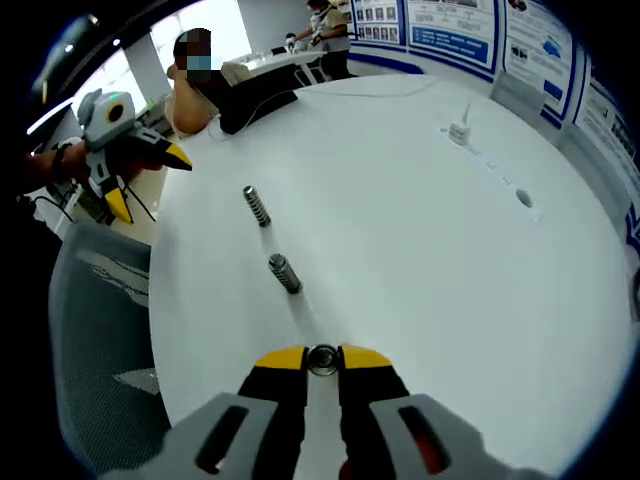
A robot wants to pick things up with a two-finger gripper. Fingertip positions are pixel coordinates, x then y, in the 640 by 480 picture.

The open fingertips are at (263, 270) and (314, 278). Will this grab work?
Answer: Yes

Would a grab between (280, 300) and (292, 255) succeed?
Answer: Yes

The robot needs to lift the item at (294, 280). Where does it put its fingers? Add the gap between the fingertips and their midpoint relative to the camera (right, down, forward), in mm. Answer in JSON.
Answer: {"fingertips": [[283, 294], [289, 260]], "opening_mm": 33, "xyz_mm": [-33, 26, 181]}

